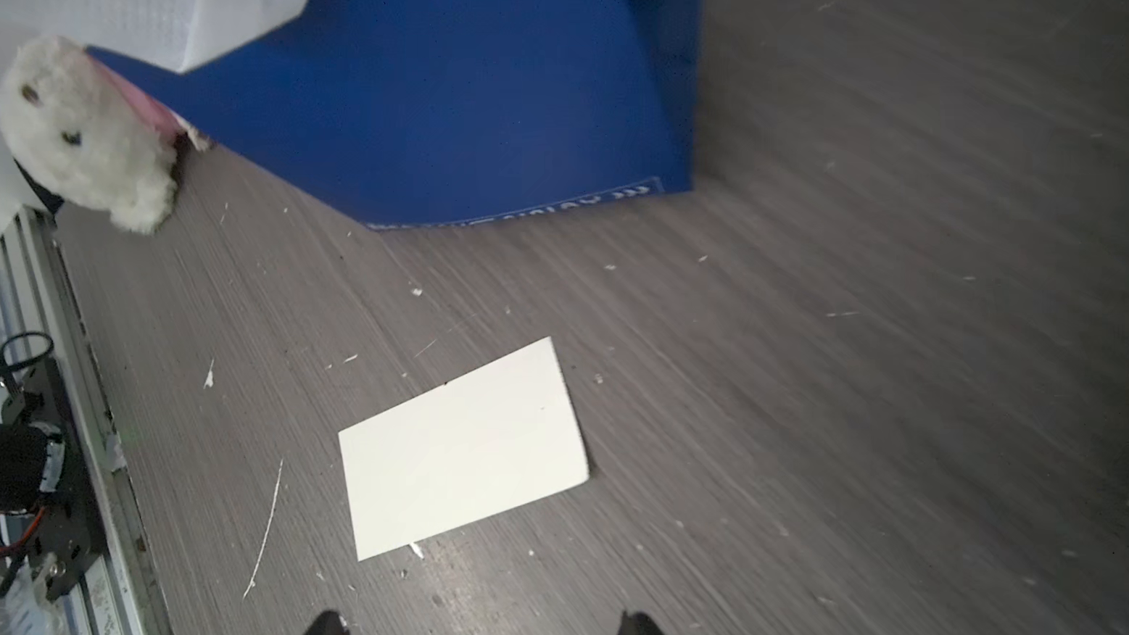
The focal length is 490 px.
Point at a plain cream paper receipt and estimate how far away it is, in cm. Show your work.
Pixel: (476, 449)
Edges: (434, 389), (479, 519)
Apparent size = √((479 - 434)² + (519 - 389)²) = 138 px
True size ≈ 6.9 cm
Depth = focal length · true size / apparent size = 490 · 6.9 / 138 = 24.5 cm
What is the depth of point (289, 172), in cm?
24.5
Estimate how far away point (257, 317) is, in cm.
34.5
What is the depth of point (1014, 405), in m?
0.170
